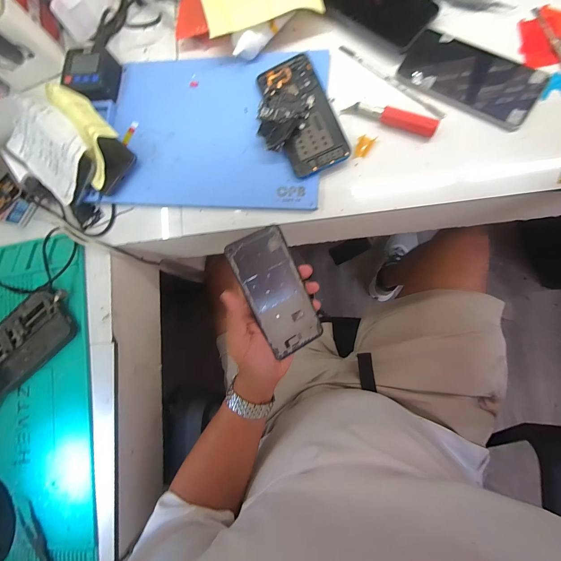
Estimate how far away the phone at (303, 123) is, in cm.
36.1
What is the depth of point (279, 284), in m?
0.343
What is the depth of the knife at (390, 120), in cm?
34.5
